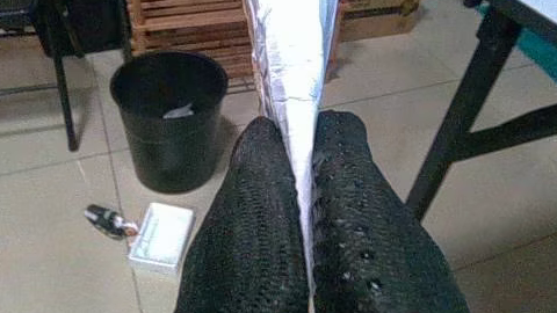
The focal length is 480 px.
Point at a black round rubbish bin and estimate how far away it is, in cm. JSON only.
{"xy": [188, 140], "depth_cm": 98.0}
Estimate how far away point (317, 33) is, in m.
0.091
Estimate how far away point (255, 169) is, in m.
0.075
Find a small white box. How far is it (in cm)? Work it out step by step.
Location: (157, 249)
Edges: (151, 269), (171, 206)
Apparent span = √((171 - 151)² + (269 - 206)²) = 66 px
Physical span ≈ 13.9 cm
Depth = focal length × physical span / apparent span = 480 × 13.9 / 66 = 101.1 cm
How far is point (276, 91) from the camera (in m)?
0.086
